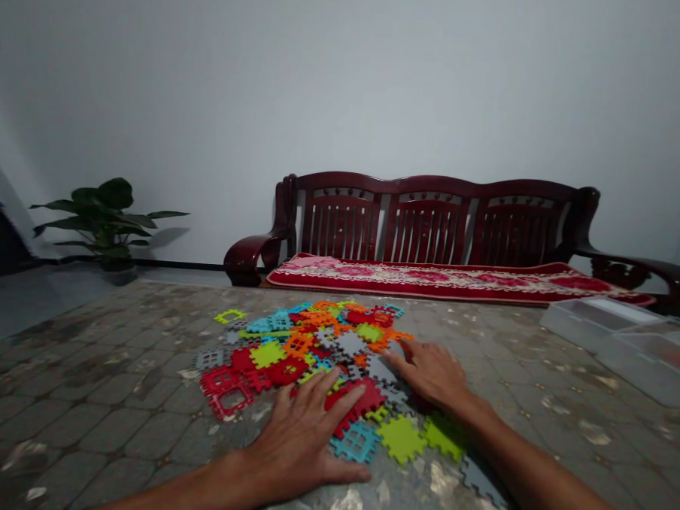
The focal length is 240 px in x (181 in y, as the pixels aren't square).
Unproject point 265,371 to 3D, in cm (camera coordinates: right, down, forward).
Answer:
(-12.1, 25.4, 38.6)

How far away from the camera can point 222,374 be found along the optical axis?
15.31 inches

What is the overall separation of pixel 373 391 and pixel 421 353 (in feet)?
0.339

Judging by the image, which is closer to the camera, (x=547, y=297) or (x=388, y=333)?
(x=388, y=333)

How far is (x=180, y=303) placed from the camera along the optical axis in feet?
2.001

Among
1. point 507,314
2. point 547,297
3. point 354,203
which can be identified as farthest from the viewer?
point 354,203

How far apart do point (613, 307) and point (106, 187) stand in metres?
2.317

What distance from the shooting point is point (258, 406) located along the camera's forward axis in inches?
13.24

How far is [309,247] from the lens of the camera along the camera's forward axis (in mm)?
1413

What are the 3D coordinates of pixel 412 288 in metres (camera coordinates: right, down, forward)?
(0.297, 0.184, 0.956)

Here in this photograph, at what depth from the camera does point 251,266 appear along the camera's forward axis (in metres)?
0.924

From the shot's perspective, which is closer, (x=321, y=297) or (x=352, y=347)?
(x=352, y=347)

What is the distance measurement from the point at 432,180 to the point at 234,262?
1175mm

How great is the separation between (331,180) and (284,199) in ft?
1.014

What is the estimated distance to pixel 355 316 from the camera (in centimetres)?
52.4

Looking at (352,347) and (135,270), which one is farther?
(135,270)

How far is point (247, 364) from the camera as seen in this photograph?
0.393 metres

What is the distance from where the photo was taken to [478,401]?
29.8 centimetres

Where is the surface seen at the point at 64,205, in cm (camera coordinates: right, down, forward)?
(-166.2, -39.6, 146.9)

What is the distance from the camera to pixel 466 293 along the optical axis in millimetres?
944

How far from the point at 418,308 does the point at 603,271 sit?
49.69 inches

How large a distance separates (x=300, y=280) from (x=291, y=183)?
0.721 metres

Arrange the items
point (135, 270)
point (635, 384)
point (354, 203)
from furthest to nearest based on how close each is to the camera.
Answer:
point (135, 270), point (354, 203), point (635, 384)
